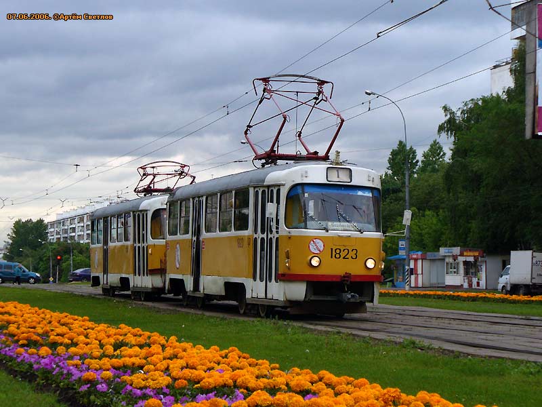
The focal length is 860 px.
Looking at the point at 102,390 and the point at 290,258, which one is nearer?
the point at 102,390

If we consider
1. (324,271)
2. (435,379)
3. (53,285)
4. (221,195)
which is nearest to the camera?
(435,379)

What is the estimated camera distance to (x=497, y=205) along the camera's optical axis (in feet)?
185

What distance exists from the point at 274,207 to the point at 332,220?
125 cm

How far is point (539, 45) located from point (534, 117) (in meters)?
1.67

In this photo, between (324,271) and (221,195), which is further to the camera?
(221,195)

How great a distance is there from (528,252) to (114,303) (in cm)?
2489

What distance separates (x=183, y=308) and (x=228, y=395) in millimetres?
16794

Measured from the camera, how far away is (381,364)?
405 inches

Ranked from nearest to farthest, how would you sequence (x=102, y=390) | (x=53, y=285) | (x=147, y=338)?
(x=102, y=390) → (x=147, y=338) → (x=53, y=285)

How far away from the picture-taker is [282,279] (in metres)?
17.9

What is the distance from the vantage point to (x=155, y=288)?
28031mm

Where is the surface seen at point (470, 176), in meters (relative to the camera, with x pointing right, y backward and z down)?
(13.95, -60.47, -1.87)

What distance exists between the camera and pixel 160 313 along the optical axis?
68.5 feet

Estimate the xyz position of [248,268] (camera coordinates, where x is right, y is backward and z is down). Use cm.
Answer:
(-51, -1939, 147)

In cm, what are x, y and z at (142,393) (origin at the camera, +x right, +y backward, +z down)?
(-111, -745, 164)

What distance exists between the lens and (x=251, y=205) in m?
19.4

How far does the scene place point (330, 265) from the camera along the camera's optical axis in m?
17.8

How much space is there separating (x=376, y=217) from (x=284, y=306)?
2.76 m

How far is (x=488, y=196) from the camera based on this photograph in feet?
188

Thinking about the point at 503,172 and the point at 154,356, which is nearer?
the point at 154,356

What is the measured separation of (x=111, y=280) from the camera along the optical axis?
108ft

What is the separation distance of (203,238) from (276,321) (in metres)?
5.59
